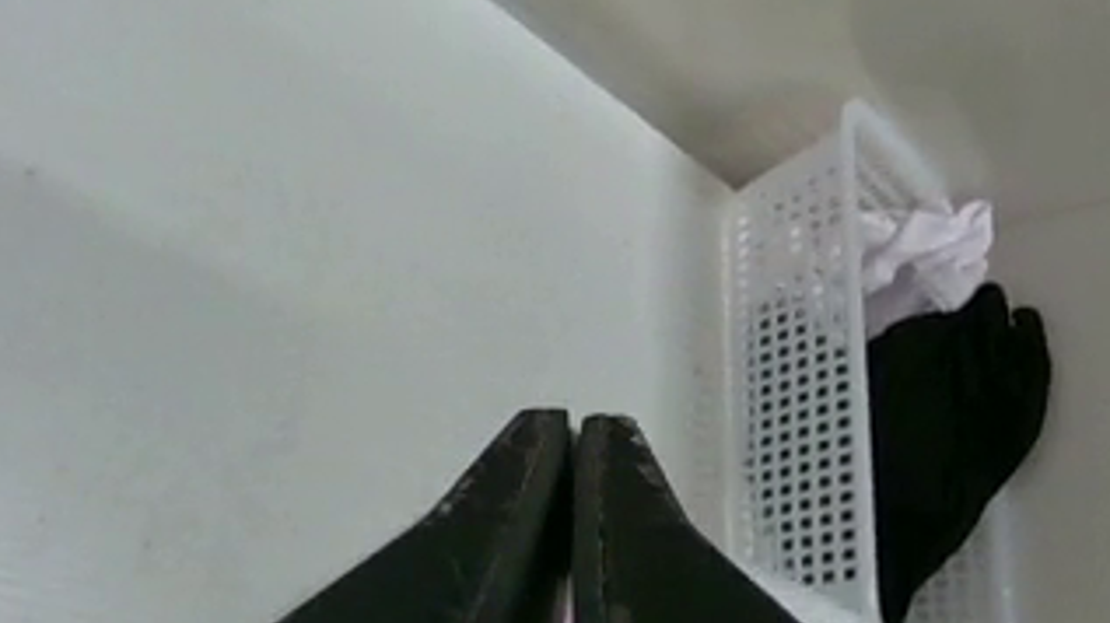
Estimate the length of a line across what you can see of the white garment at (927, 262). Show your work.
Actual size ≈ 7.0 cm
Opposite edges: (924, 211), (931, 308)
Size in pixels = sqrt((931 - 924)^2 + (308 - 211)^2) = 97 px
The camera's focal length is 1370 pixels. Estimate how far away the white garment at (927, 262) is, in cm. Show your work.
Distance = focal length * actual size / size in pixels = 1370 * 7.0 / 97 = 98.9 cm
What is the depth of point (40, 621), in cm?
42.3
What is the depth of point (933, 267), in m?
0.94
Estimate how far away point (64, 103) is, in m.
0.47
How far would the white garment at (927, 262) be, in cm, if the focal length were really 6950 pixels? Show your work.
Distance = focal length * actual size / size in pixels = 6950 * 7.0 / 97 = 501.5 cm
